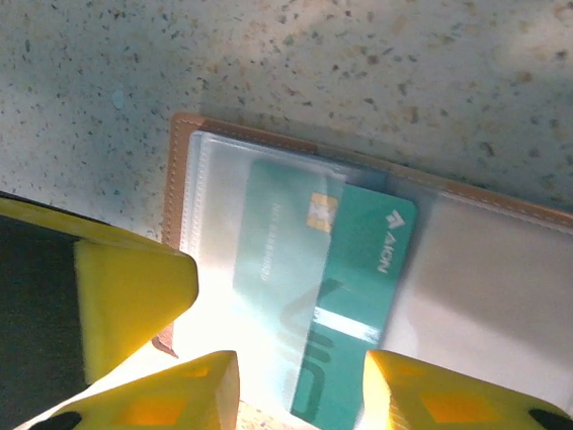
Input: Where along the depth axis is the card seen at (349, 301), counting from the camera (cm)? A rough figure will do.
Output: Approx. 12 cm
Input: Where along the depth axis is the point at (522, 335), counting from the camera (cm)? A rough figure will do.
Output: Approx. 10 cm
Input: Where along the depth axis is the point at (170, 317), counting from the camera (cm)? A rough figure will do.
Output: Approx. 11 cm
